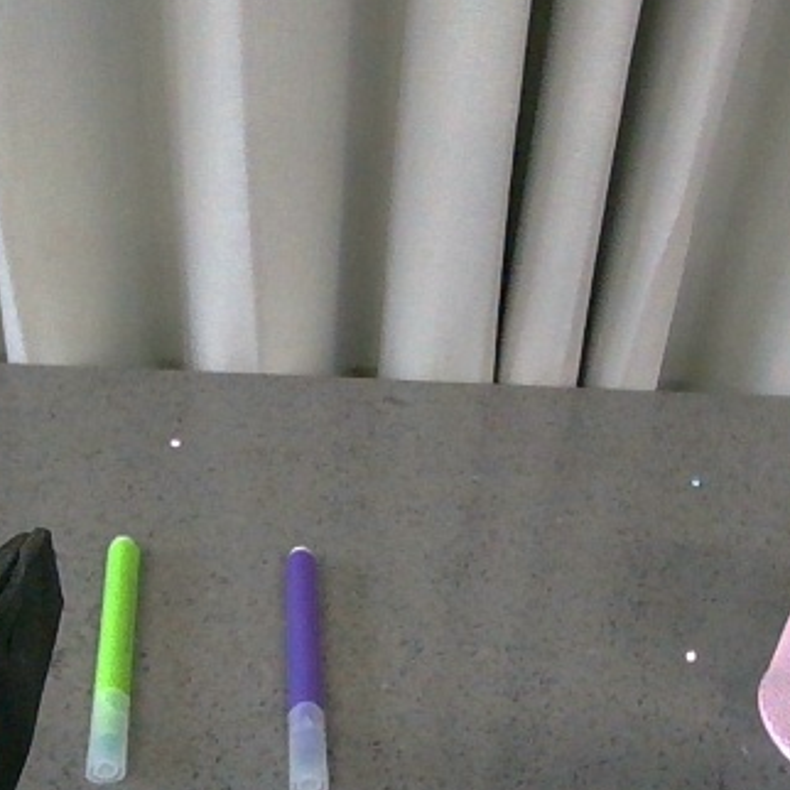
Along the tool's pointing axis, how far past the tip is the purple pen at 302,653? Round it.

Around 24 centimetres

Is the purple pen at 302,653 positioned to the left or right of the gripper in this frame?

Left

